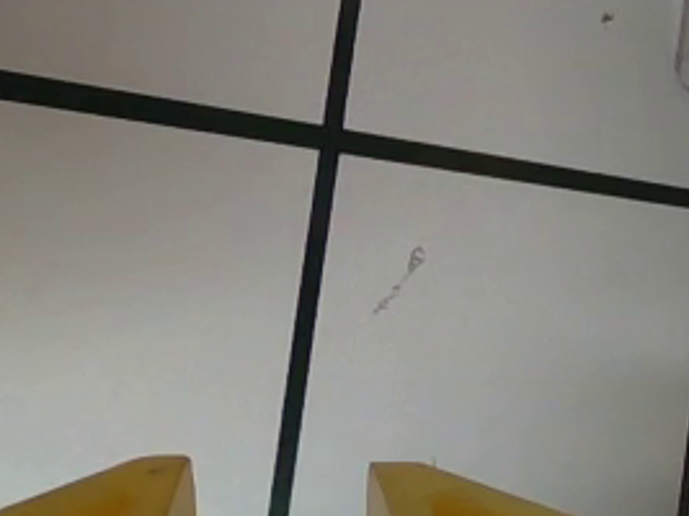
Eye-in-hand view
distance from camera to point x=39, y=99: 13.6 centimeters.
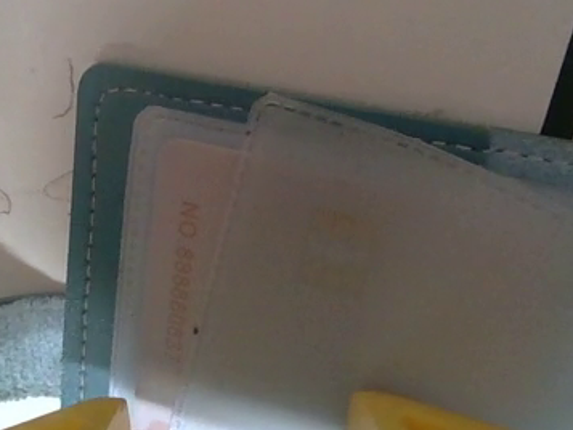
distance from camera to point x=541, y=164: 8.4 centimeters.
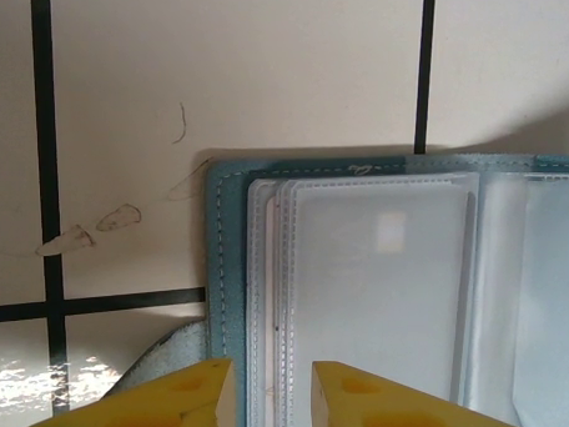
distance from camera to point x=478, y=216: 14.7 centimeters.
